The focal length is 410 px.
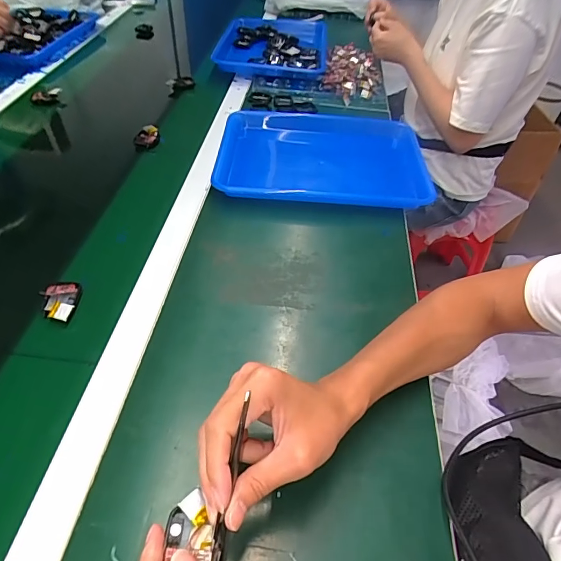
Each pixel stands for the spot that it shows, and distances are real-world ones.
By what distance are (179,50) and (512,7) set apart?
1258mm

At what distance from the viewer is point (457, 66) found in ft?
2.757

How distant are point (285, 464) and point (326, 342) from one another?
0.186 m

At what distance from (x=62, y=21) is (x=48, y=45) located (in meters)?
0.134

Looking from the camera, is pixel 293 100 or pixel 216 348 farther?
pixel 293 100

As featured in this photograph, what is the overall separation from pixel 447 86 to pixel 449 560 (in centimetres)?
87.6

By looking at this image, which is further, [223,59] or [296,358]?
[223,59]

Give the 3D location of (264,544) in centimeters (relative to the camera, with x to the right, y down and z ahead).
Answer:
(-1.3, 20.9, 32.8)

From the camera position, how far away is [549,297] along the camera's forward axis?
1.201ft

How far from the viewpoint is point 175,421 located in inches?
15.07

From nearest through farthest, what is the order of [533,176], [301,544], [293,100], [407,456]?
[301,544] < [407,456] < [293,100] < [533,176]

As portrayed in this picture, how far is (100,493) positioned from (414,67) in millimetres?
932

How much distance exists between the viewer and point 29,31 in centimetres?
99.5

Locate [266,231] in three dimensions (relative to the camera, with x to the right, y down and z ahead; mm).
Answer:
(-19, -68, 581)

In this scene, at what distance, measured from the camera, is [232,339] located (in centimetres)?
44.9

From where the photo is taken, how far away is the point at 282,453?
0.287m

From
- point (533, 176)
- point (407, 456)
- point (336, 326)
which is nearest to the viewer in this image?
point (407, 456)

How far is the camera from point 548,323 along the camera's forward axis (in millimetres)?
377

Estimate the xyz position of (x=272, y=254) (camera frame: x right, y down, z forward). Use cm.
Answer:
(-1.0, -3.4, 54.3)

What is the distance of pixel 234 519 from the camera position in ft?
0.880

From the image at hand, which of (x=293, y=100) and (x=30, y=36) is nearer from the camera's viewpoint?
(x=293, y=100)

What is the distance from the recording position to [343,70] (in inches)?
34.76

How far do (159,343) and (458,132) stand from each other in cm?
74.6
